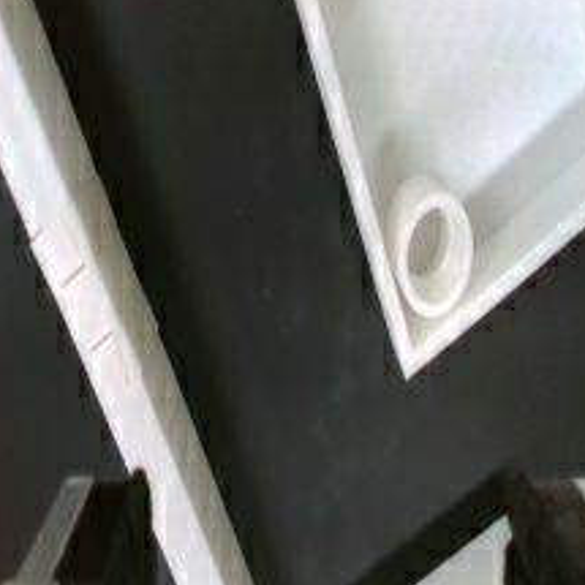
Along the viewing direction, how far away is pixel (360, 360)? 22.6 cm
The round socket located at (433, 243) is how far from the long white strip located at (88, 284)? 16.0 cm
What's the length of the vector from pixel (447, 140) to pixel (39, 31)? 18.7 cm
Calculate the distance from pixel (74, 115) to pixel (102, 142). 1.3 cm
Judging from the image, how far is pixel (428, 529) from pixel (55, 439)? 20.5 cm
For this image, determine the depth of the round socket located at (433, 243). 21.0 cm
